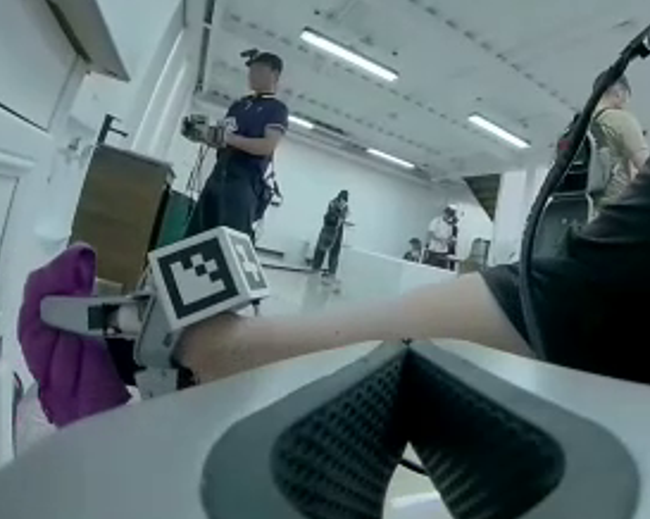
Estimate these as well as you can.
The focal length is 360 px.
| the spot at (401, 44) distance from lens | 3.52 m. |
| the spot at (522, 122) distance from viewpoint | 4.43 m. |
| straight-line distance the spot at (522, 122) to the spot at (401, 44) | 2.32 m. |
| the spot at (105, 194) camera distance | 1.53 m. |
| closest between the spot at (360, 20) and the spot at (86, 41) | The spot at (86, 41). |
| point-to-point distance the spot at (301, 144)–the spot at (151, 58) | 2.91 m. |
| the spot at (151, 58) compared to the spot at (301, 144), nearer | The spot at (151, 58). |
